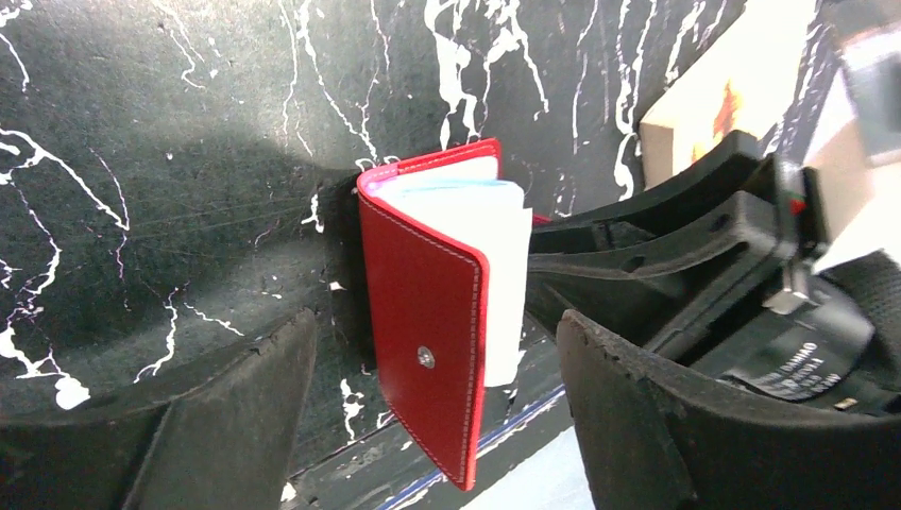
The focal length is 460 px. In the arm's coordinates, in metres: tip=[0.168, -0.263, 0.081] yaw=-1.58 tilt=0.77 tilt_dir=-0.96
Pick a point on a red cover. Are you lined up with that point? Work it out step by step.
Red cover: at (426, 271)
Where the gripper would land if lowered vertically: (389, 282)
Error right in the picture ~ 0.005 m
Error up in the picture ~ 0.010 m
Picture right, in the arm's axes = (cos(yaw), sin(yaw)) = (cos(-1.58), sin(-1.58)) = (-0.009, -1.000)
Picture up, in the arm's axes = (-sin(yaw), cos(yaw)) = (1.000, -0.009)
Move = error right * picture right + error up * picture up = 0.005 * (-0.009, -1.000) + 0.010 * (1.000, -0.009) = (0.010, -0.005) m
Target = tip + move = (0.168, -0.263) + (0.010, -0.005) = (0.178, -0.268) m
Length of the move = sqrt(0.010**2 + (-0.005)**2) = 0.011 m
Lined up (within 0.02 m)? 0.011 < 0.02, so yes
